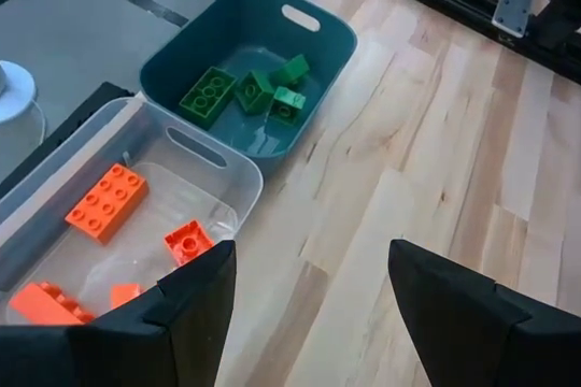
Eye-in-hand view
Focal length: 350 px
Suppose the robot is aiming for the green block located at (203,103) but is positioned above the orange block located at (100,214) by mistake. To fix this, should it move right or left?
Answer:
Right.
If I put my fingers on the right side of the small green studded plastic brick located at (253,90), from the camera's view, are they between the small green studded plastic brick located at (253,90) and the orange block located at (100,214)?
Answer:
No.
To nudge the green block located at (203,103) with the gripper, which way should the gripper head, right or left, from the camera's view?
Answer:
Left.
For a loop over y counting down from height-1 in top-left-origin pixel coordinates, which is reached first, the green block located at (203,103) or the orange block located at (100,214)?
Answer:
The orange block.
